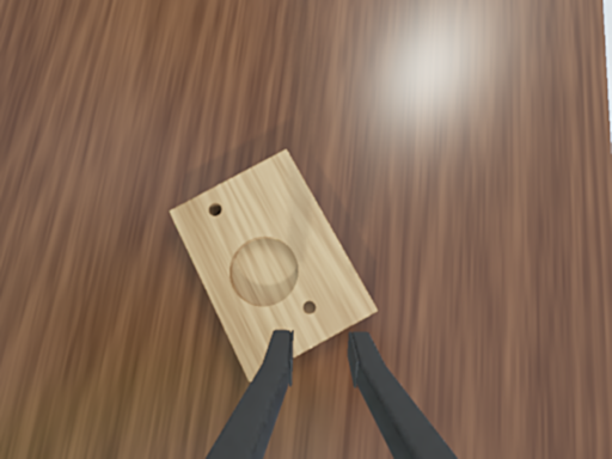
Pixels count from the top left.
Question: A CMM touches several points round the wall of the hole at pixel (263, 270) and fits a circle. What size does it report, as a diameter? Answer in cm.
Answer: About 3.5 cm.

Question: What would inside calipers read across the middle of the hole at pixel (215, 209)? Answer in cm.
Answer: About 0.7 cm.

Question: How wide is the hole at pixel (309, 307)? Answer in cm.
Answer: About 0.7 cm.

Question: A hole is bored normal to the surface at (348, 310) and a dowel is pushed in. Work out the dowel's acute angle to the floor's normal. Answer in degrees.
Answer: About 0 degrees.

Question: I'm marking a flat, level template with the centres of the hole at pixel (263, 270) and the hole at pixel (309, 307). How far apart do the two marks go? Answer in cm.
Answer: About 2.9 cm.

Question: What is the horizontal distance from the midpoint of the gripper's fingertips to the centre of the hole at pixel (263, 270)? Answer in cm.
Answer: About 4.2 cm.

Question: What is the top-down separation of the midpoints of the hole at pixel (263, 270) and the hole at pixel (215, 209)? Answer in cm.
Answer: About 4.1 cm.

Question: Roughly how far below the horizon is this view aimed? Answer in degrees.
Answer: About 79 degrees.

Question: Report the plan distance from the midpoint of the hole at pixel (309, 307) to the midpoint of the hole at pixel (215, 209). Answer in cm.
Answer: About 7.0 cm.

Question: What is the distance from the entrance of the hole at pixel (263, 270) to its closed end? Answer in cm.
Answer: About 0.6 cm.

